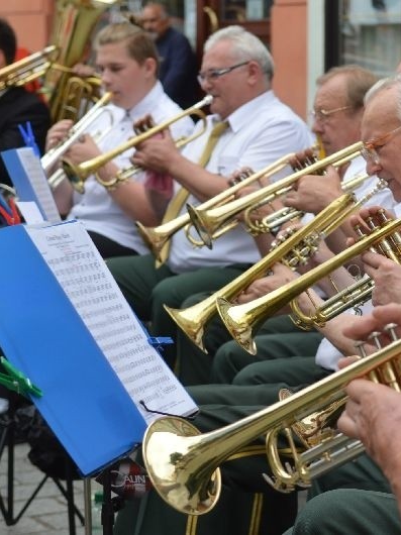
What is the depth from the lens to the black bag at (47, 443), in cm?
362.7
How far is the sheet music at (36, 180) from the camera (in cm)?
437.5
